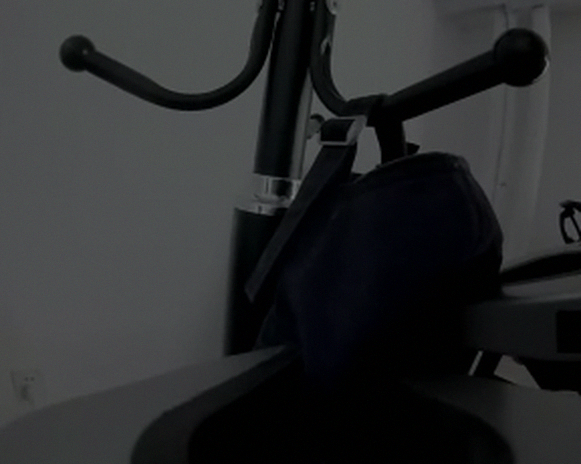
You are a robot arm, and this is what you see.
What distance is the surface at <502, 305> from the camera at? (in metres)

0.109

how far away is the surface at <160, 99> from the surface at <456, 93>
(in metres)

0.151

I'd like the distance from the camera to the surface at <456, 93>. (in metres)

0.101

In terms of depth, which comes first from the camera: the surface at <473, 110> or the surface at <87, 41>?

surface at <87, 41>

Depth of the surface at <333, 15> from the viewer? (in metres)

0.152

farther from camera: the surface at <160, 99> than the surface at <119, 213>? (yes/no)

No

